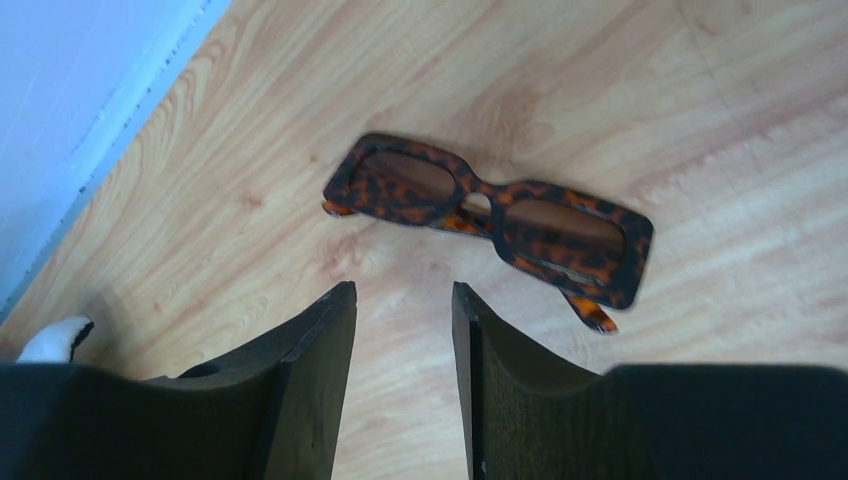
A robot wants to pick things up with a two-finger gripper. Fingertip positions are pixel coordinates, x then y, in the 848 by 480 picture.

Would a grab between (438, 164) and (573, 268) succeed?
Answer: No

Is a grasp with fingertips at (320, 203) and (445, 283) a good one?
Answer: No

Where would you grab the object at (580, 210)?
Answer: [[496, 128], [509, 293]]

